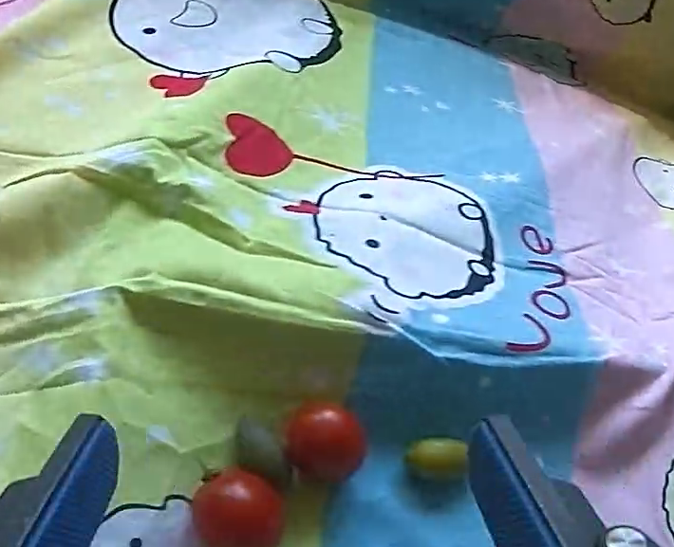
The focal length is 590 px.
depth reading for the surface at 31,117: 27.9 centimeters
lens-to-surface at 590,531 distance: 7.8 centimeters
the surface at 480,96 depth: 41.5 centimeters
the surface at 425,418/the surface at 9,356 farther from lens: the surface at 425,418
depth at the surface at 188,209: 25.9 centimeters
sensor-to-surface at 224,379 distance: 22.0 centimeters
